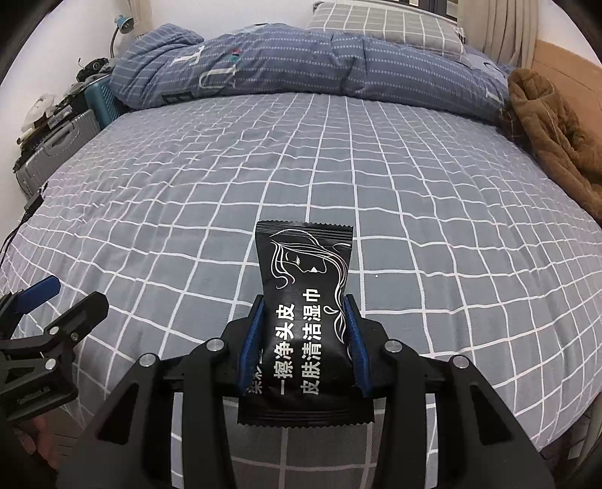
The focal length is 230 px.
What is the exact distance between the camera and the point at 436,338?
143 mm

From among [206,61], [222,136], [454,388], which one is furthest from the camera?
[206,61]

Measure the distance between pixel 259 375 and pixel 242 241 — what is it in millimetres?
142

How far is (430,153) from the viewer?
0.342 metres

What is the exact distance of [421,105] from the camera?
579 millimetres

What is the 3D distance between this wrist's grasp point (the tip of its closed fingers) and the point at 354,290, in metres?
0.057

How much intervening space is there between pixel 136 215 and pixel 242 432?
26.8 cm

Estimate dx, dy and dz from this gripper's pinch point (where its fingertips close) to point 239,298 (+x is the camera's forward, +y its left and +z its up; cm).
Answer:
(3.9, 5.2, -0.4)

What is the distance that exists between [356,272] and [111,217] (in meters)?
0.314

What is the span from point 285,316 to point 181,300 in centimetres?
11.5

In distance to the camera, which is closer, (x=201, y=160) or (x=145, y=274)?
(x=145, y=274)

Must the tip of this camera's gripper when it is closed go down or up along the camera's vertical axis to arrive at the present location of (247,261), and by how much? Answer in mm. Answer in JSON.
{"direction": "up", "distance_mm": 23}

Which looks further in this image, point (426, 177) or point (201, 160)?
point (201, 160)

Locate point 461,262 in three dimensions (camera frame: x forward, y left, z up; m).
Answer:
(0.192, -0.153, -0.017)

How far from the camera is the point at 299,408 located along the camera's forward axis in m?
0.079

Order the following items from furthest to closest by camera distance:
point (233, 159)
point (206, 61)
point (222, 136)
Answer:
point (206, 61) > point (222, 136) > point (233, 159)

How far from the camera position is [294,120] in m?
0.432

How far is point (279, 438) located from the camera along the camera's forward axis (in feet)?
0.326

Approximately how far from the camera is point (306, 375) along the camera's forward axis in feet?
0.285

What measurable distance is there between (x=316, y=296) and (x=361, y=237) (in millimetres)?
119

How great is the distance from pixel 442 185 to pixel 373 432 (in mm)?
294

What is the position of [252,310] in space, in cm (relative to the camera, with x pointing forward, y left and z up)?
(9.9, 2.4, -2.9)

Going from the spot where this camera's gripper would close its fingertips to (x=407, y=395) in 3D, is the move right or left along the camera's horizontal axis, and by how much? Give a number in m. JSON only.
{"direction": "right", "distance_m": 0.027}

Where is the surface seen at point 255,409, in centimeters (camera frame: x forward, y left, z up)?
(7.7, 2.1, -6.8)

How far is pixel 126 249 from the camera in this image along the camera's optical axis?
20.4 centimetres

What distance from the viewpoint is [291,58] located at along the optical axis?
1.682 feet

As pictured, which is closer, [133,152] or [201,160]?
[201,160]
